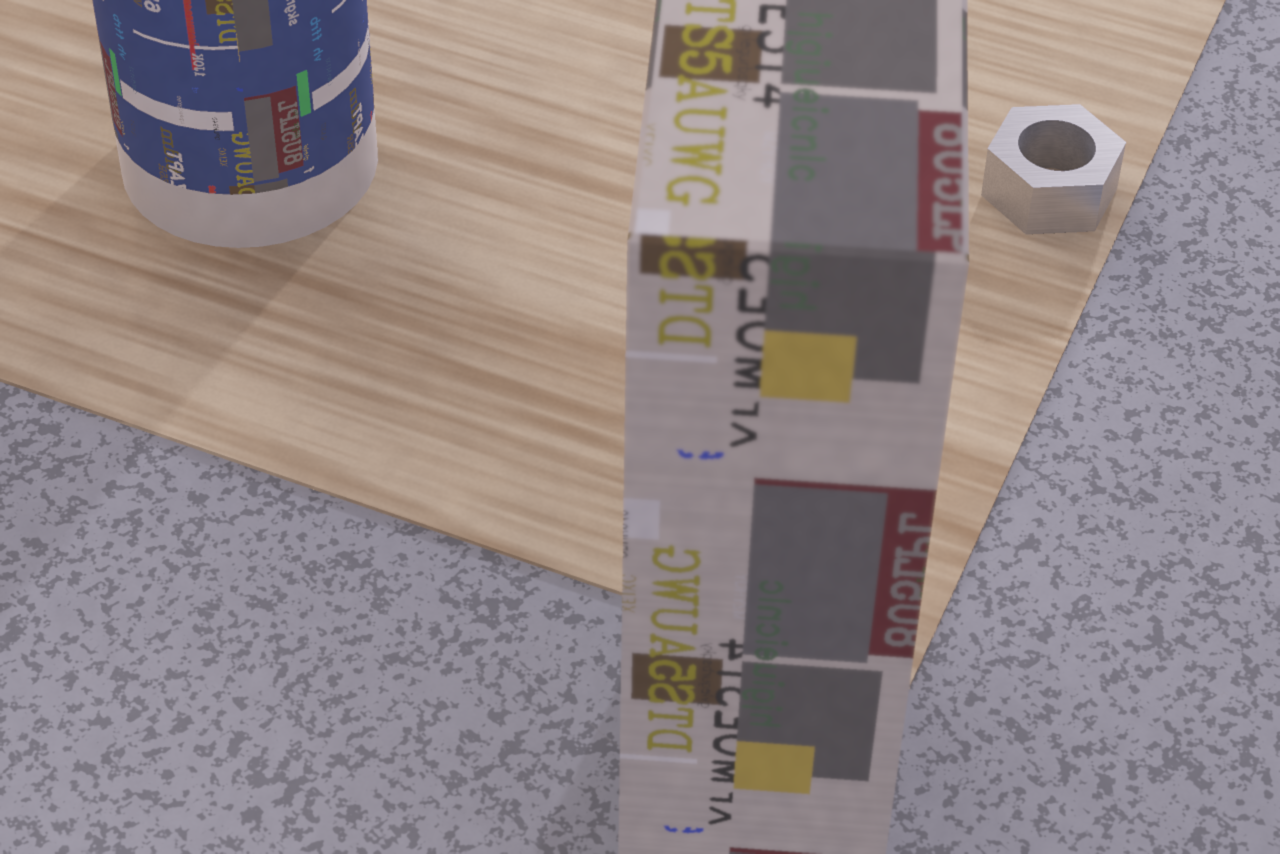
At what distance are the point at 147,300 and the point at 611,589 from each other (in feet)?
0.400

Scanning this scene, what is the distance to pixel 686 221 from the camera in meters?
0.321

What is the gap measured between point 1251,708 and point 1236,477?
0.185 ft

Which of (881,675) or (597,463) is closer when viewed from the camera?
(881,675)

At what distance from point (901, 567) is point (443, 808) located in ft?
0.475

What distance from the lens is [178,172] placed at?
558mm

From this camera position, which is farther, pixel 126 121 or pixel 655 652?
pixel 126 121

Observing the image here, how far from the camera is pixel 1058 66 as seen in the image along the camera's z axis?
61.5 centimetres

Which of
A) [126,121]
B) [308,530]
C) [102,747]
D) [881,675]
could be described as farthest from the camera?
[126,121]

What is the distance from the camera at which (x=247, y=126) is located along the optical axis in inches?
21.55

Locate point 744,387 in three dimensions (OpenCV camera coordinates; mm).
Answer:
(13, -5, 336)

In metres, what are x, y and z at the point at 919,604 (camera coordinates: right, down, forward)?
(0.037, 0.024, 0.364)

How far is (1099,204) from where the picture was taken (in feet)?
1.877

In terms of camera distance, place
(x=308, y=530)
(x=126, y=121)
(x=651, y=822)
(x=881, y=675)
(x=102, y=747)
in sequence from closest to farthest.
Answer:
(x=881, y=675) < (x=651, y=822) < (x=102, y=747) < (x=308, y=530) < (x=126, y=121)

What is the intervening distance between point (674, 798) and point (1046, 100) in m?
0.257

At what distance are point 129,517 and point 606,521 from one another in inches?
3.59

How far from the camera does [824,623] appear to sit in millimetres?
368

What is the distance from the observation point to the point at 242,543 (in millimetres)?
517

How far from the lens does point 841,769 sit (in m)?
0.392

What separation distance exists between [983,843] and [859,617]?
0.120 metres

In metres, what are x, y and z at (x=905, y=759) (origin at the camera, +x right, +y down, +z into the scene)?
(0.047, 0.059, 0.485)

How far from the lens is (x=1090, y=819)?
1.565ft

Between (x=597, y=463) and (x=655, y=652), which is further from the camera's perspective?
(x=597, y=463)
